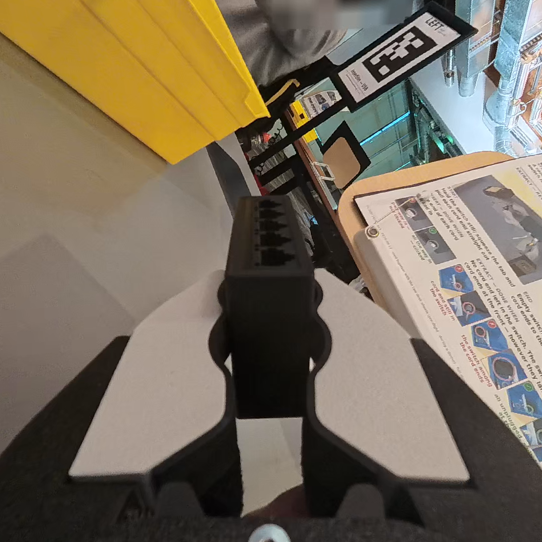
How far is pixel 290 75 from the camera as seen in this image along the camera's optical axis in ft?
4.123

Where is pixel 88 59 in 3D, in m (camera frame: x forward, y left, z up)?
(0.249, 0.120, 0.138)

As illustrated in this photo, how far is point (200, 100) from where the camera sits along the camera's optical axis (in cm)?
29.6

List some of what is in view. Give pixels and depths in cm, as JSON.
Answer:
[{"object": "printed instruction sheet", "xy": [539, 290], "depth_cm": 33.3}, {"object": "black switch", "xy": [269, 317], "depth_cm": 9.8}]

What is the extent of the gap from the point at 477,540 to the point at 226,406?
0.048 metres

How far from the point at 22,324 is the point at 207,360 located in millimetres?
101

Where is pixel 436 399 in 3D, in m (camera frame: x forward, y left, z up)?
(0.074, -0.035, -0.027)

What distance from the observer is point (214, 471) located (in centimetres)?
7.0

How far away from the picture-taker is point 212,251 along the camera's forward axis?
13.43 inches

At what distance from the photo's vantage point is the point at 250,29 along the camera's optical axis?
3.454ft

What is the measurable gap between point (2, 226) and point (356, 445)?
169 mm

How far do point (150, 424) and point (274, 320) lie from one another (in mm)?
42

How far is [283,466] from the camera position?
25.4 cm

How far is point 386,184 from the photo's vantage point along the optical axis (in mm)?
390

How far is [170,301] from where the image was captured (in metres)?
0.107
